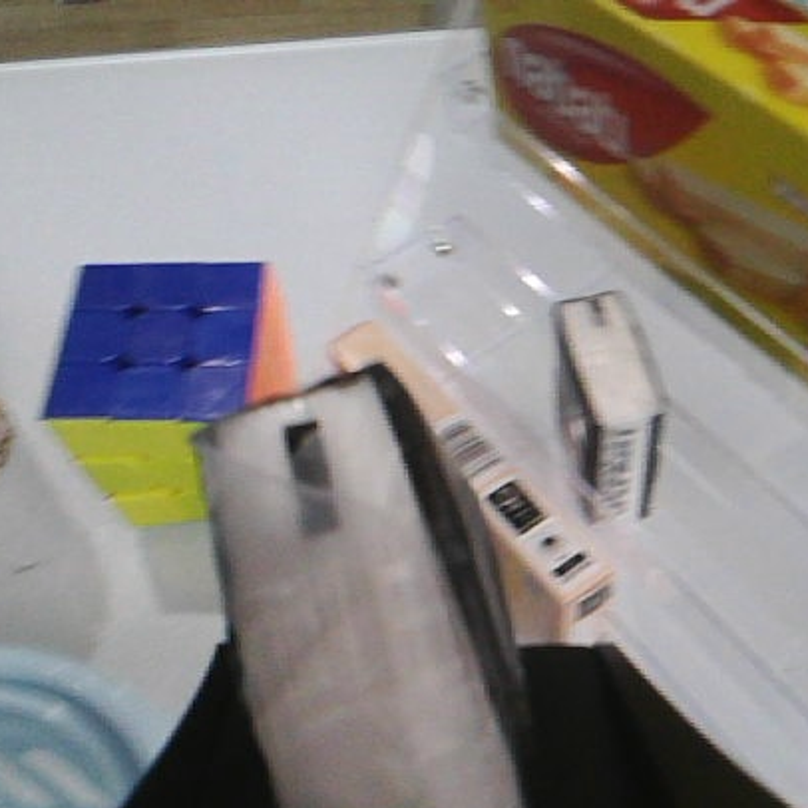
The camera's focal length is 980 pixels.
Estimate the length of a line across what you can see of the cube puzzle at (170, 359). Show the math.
True size ≈ 12.2 cm
Edge pixels: (170, 263), (170, 522)
Size in pixels = 522 - 263 = 259 px
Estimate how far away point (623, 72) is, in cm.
29.9
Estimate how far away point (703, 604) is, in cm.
43.2
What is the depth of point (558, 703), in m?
0.11
